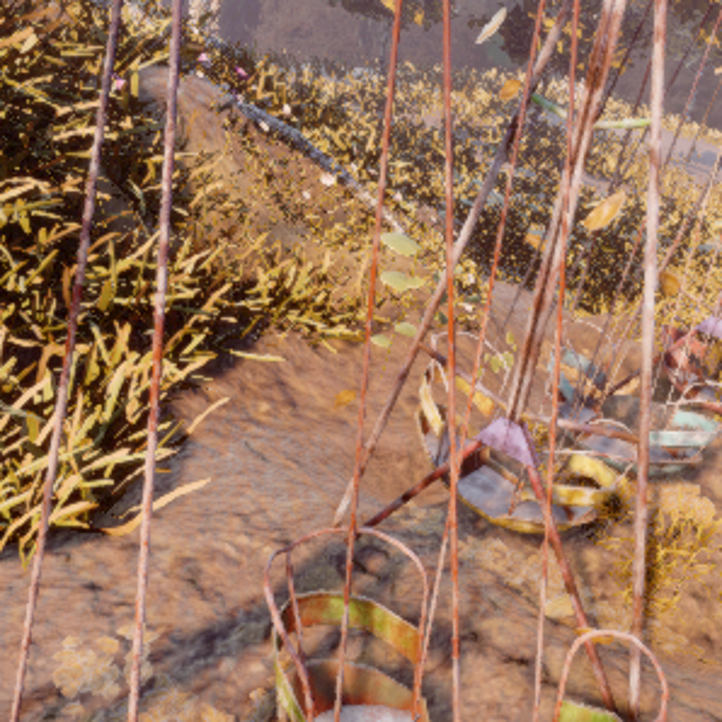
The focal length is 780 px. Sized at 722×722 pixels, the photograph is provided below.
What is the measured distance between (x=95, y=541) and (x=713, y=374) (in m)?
12.2

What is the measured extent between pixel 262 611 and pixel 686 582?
4.45 metres

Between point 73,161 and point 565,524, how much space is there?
7.21 meters

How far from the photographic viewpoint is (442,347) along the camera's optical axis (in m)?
12.2

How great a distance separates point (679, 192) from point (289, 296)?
100 feet

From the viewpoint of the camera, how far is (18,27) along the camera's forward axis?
10.3 meters

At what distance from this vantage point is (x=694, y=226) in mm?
24695

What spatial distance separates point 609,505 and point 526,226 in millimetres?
16502

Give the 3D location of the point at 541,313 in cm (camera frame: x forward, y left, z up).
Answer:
(568, -138, 37)

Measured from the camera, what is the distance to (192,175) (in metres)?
11.4

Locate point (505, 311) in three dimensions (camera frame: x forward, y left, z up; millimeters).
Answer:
(15566, -3018, 1052)

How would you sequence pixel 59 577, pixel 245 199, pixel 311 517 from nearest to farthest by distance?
pixel 59 577, pixel 311 517, pixel 245 199

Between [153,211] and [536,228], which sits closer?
[153,211]

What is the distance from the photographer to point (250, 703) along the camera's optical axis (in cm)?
605

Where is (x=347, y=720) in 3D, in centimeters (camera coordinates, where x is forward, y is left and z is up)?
(536, 3, -228)

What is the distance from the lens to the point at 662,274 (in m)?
6.24

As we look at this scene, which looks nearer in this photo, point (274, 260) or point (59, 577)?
point (59, 577)

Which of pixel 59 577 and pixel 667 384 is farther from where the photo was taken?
pixel 667 384

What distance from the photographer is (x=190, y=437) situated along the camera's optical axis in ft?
29.4

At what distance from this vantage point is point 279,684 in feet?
16.0

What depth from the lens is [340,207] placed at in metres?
13.9

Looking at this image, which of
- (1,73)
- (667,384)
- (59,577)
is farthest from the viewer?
(667,384)

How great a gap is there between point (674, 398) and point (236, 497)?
364 inches
